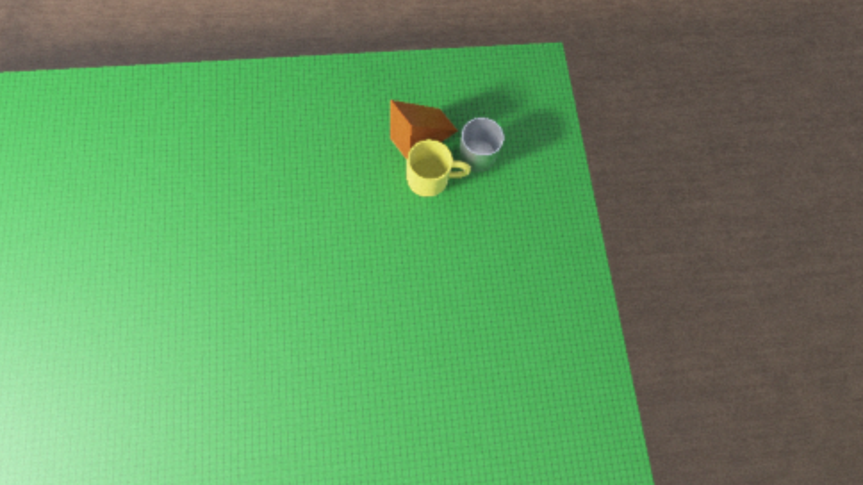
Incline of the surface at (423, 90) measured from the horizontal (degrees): 0
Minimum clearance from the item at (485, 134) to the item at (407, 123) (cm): 2.6
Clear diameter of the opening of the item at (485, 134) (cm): 6.6
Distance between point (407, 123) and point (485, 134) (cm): 17.2
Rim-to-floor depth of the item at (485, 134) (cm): 6.9
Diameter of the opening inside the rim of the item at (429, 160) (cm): 6.8
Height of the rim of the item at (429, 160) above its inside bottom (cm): 6.6
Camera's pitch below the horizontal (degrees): 72
